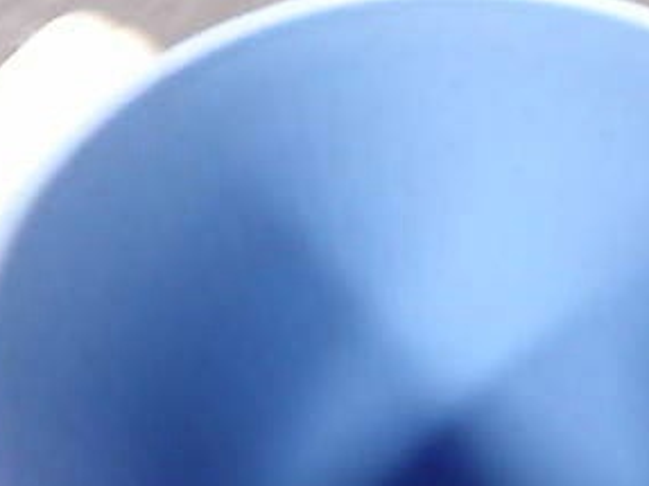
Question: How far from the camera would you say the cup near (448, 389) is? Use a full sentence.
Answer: Seen from the camera, the cup near (448, 389) lies at a depth of 13.3 centimetres.

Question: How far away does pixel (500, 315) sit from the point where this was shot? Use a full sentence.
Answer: Pixel (500, 315) sits 12.4 centimetres from the camera.

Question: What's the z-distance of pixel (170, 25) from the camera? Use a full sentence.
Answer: Measured from the camera, pixel (170, 25) is 44.1 centimetres away.

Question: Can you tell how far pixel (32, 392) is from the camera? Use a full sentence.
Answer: Pixel (32, 392) is at a depth of 8.6 centimetres.

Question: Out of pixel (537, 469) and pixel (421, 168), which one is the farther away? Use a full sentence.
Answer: Of pixel (537, 469) and pixel (421, 168), the one with the larger depth is pixel (537, 469).

